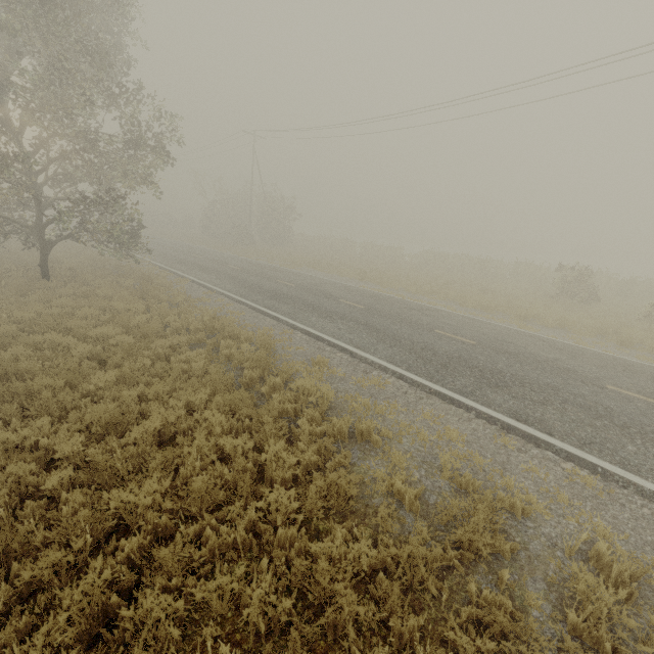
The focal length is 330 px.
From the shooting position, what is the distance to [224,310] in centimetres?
1364

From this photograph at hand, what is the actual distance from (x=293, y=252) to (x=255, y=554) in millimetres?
30360

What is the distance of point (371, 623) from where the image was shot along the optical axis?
358cm

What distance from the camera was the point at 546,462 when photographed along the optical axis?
5.96 meters

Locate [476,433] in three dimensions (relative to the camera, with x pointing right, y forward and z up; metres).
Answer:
(3.05, 6.66, -2.17)

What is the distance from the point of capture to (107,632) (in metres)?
3.37

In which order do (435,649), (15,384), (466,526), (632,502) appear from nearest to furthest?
(435,649) < (466,526) < (632,502) < (15,384)

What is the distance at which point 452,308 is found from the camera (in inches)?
636

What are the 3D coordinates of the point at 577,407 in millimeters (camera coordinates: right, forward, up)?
(5697, 7426, -1822)

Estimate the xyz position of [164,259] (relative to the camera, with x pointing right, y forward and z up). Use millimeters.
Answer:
(-11947, 23969, 4981)

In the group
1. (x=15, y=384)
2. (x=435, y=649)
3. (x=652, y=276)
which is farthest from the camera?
(x=652, y=276)

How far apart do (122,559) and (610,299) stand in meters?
25.3

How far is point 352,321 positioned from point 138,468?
8.56 meters

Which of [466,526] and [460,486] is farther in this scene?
[460,486]

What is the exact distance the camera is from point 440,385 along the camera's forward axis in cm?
816

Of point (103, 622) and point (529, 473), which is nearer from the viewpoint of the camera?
point (103, 622)

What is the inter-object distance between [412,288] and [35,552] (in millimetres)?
17772

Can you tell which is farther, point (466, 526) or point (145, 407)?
point (145, 407)

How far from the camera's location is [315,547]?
13.0 ft

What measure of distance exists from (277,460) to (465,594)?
3.05 meters

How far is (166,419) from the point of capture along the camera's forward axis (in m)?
6.59

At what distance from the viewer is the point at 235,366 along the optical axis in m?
8.84
